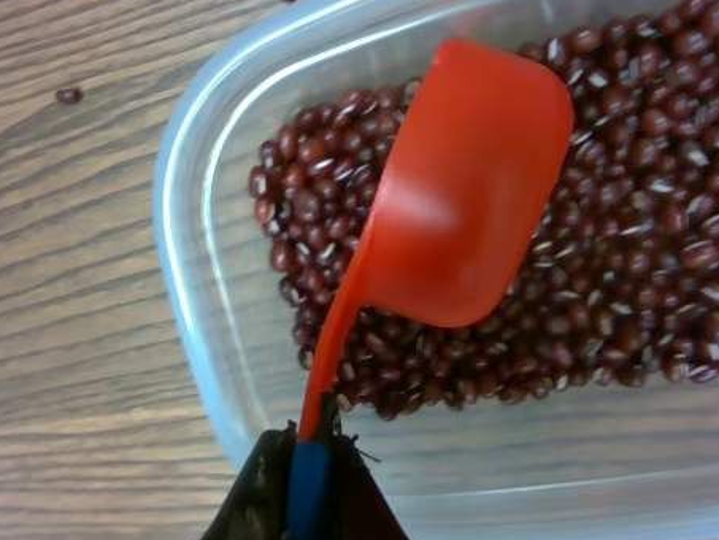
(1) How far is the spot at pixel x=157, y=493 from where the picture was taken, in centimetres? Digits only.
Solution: 20.3
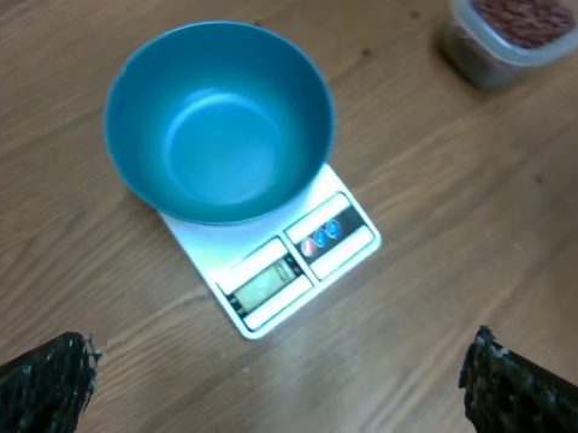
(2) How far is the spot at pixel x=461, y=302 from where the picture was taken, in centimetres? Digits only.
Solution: 36.6
